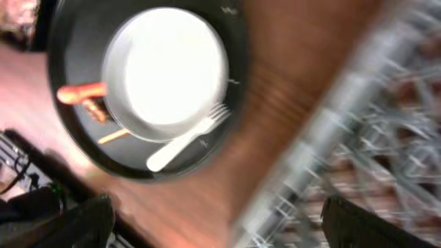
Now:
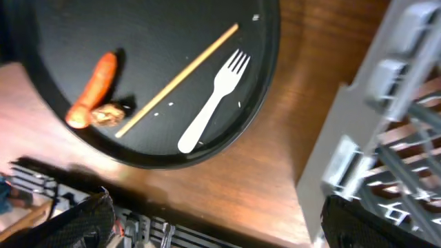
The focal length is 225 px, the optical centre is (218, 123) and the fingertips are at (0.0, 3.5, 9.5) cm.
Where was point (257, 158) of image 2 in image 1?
[205, 195]
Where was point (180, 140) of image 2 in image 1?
[149, 159]
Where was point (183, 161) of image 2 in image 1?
[144, 177]
